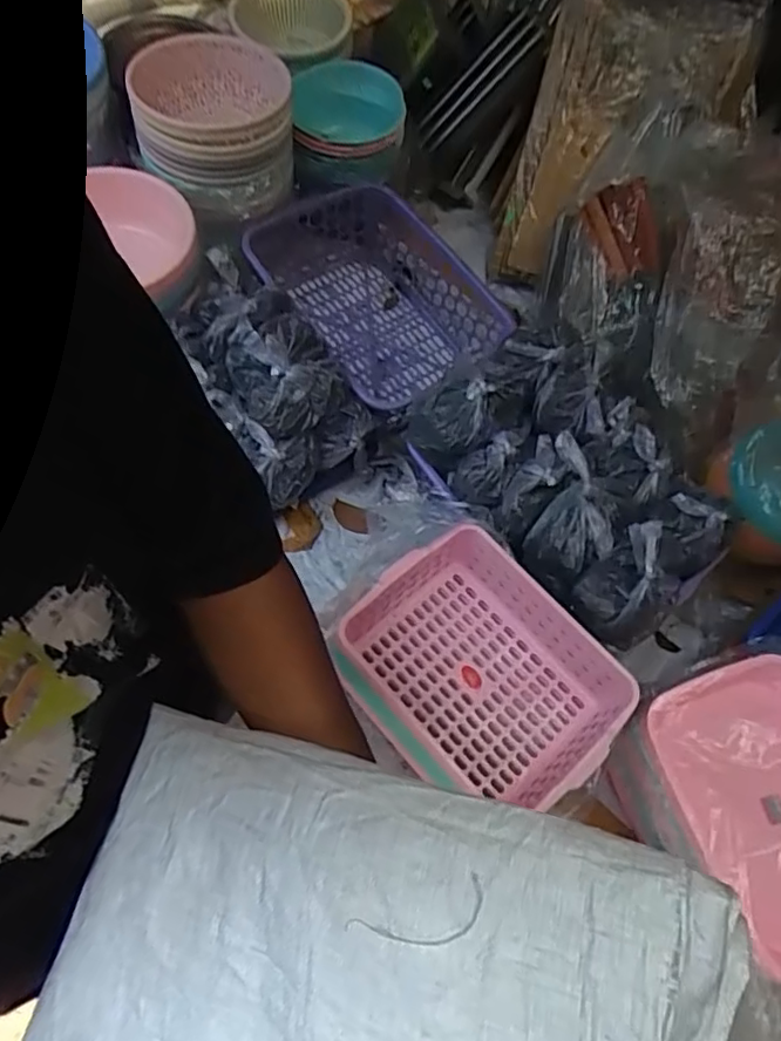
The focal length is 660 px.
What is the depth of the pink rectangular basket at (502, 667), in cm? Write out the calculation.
Edge pixels: (379, 578), (587, 781)
True size ≈ 34.9 cm
Size in pixels = √((587 − 379)² + (781 − 578)²) = 291 px
Depth = focal length × true size / size in pixels = 660 × 34.9 / 291 = 79.2 cm
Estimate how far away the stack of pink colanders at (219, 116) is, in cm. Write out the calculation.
Edge pixels: (212, 33), (212, 219)
True size ≈ 29.5 cm
Size in pixels = 219 − 33 = 186 px
Depth = focal length × true size / size in pixels = 660 × 29.5 / 186 = 104.7 cm
